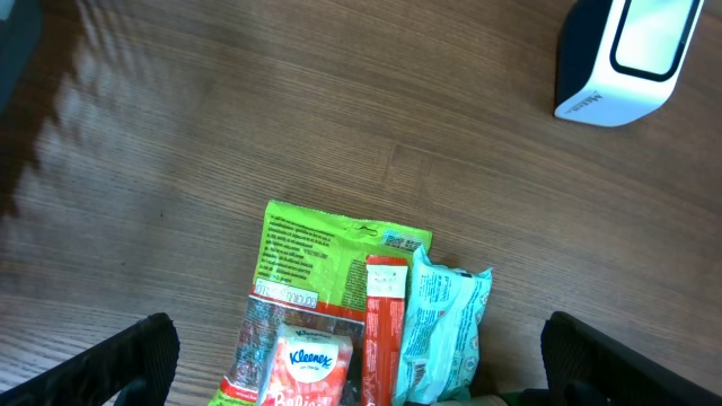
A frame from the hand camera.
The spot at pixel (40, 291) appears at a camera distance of 26 cm.
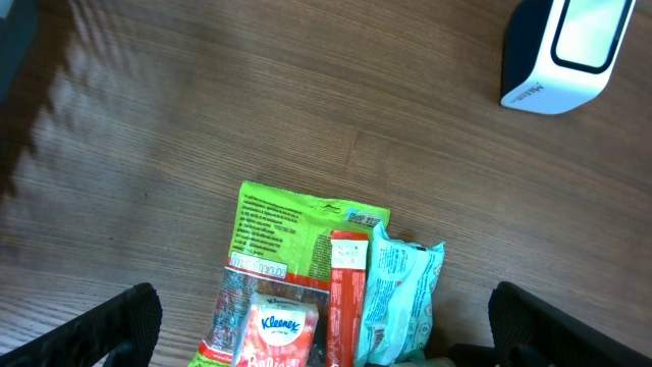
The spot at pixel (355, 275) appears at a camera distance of 28 cm.
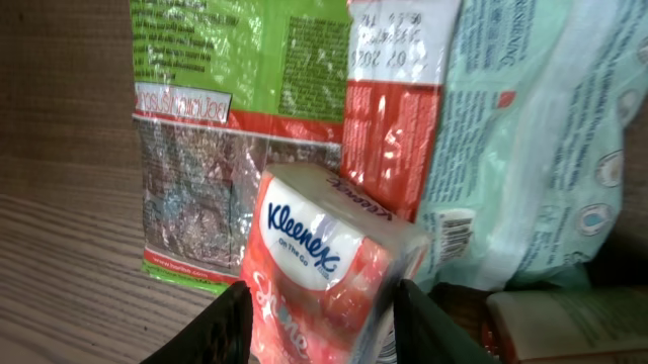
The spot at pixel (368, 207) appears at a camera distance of 10 cm.
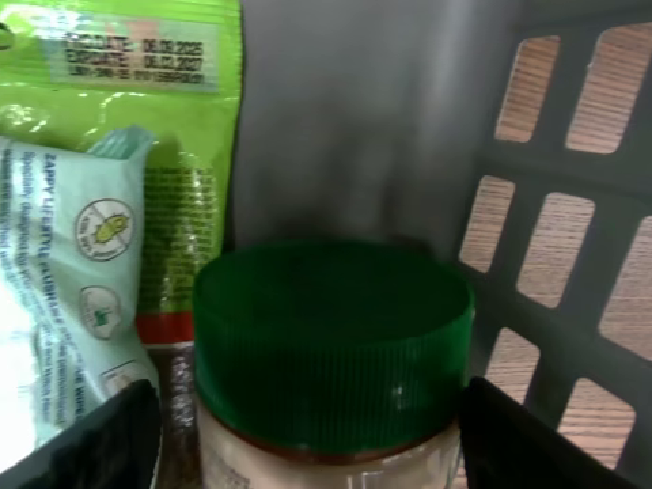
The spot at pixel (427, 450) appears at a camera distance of 8 cm.
